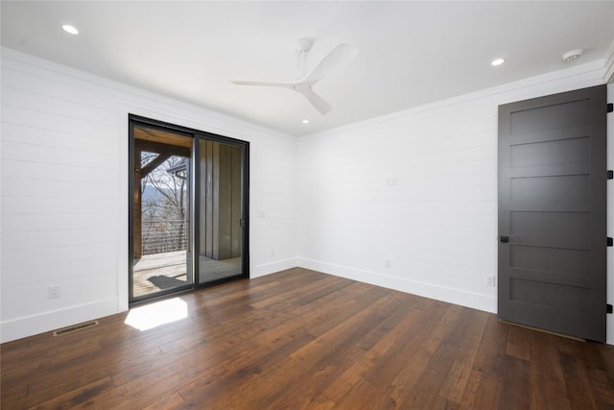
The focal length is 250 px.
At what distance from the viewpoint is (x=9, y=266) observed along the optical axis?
8.03 ft

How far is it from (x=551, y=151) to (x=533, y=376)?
2193mm

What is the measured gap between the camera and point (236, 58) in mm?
2545

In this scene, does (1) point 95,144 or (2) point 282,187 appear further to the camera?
(2) point 282,187

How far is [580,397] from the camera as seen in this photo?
177 centimetres

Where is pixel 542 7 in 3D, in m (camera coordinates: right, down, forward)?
(1.74, -1.46, 1.88)

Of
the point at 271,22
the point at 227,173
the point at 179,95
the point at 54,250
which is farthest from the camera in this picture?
the point at 227,173

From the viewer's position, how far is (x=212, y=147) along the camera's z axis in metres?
4.88

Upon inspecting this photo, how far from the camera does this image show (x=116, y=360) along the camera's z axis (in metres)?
2.17

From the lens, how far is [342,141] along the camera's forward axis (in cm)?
471

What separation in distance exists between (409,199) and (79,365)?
4.11 m

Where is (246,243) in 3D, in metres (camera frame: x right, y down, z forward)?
(-1.10, 0.69, 4.59)

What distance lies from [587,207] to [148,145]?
5.28 m

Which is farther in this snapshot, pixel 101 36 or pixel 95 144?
pixel 95 144

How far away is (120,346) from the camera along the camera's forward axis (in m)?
2.39

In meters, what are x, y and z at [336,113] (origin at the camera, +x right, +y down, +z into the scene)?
(0.47, -1.45, 4.06)

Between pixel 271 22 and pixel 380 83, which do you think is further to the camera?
pixel 380 83

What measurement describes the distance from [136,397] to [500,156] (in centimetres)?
411

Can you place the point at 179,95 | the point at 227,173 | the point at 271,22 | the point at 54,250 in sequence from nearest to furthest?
1. the point at 271,22
2. the point at 54,250
3. the point at 179,95
4. the point at 227,173

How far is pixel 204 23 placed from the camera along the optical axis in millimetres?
2068

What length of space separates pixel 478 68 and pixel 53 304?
5.14 m

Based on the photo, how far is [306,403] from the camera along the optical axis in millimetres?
1722

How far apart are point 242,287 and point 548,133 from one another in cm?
438
